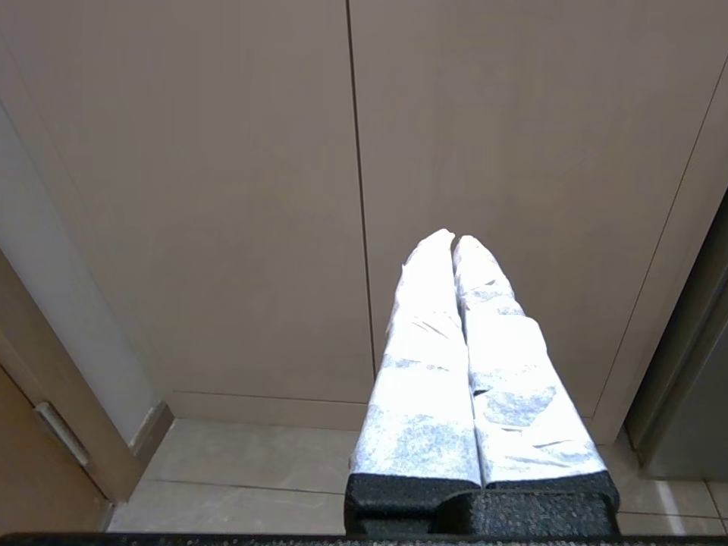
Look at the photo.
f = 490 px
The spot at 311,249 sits 75.3 cm from the camera.
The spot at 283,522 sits 88.6 cm from the camera.
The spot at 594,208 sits 63.2 cm from the camera.
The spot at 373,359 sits 87.6 cm from the camera.
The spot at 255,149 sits 66.7 cm from the camera.
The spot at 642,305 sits 71.0 cm from the camera.
